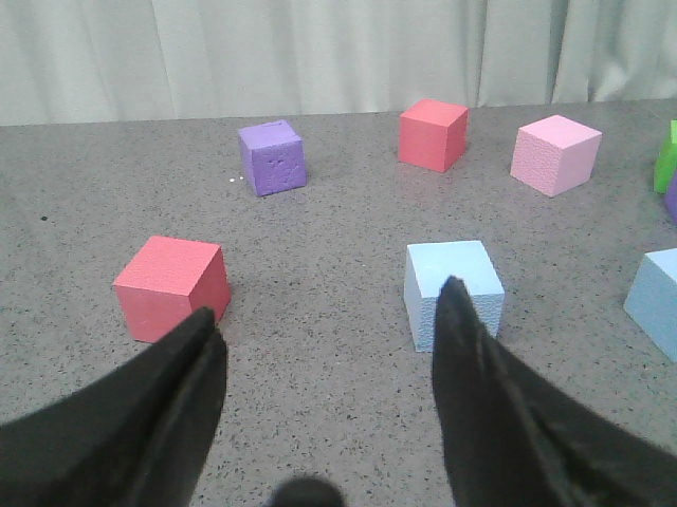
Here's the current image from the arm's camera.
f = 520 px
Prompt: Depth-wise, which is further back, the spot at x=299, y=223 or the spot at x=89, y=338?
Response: The spot at x=299, y=223 is more distant.

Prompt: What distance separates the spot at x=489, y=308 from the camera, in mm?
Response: Approximately 373 mm.

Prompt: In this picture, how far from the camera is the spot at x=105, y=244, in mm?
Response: Approximately 525 mm.

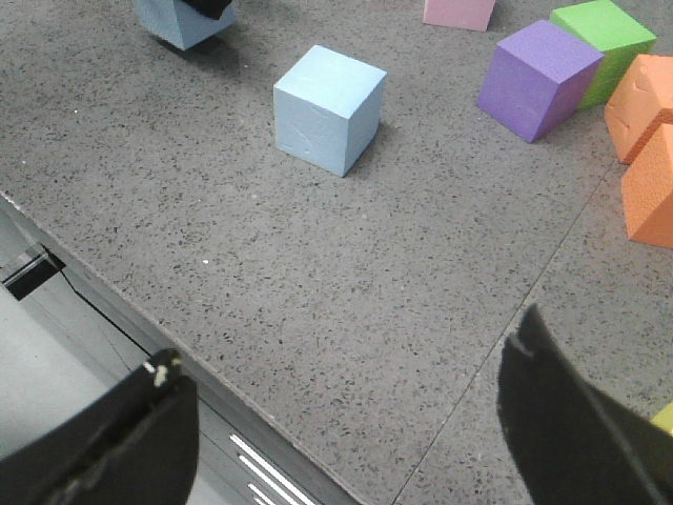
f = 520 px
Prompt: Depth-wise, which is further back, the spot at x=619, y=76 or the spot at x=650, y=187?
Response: The spot at x=619, y=76 is more distant.

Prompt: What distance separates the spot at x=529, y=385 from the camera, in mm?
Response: Approximately 98 mm.

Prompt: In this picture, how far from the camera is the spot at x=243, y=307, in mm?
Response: Approximately 323 mm.

